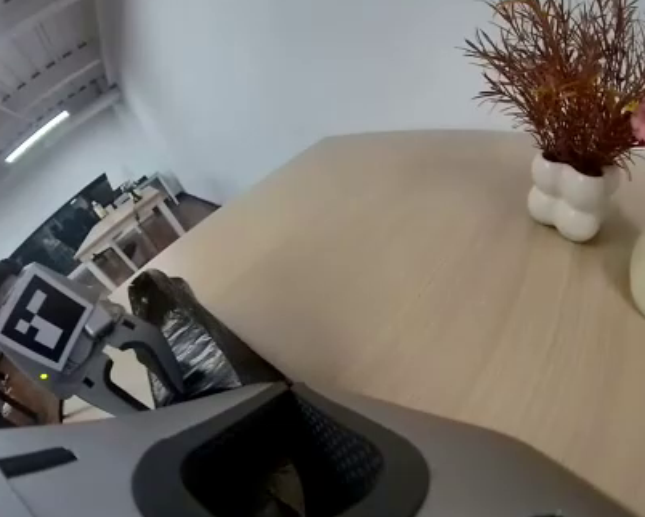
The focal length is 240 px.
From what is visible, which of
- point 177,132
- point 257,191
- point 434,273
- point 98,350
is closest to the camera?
point 98,350

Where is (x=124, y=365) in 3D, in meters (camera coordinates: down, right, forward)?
(0.174, -0.307, 0.290)

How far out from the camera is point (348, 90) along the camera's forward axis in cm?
67.3

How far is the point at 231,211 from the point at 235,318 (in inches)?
15.04

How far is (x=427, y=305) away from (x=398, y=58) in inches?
24.64

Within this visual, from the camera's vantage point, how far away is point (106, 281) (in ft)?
4.284

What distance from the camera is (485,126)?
19.32 inches

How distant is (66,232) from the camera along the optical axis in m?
2.623

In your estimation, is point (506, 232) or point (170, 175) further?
point (170, 175)

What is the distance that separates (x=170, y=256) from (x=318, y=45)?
0.763 meters

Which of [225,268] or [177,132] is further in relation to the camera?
[177,132]

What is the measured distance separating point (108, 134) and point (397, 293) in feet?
16.071

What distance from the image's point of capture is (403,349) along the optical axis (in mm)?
210

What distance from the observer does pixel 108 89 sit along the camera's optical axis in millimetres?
2438

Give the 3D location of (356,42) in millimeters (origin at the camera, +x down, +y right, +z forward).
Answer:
(-593, 113, 537)

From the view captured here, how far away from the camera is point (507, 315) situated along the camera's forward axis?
19.5 centimetres

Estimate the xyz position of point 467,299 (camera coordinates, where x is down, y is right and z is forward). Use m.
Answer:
(0.040, 0.143, 0.223)

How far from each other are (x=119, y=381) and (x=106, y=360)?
0.167 metres

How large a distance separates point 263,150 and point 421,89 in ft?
2.997

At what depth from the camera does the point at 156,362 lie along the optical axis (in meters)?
0.209

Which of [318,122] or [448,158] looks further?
[318,122]

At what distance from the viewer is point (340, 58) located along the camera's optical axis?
0.603 metres

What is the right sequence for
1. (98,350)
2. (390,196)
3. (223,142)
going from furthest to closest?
(223,142), (390,196), (98,350)
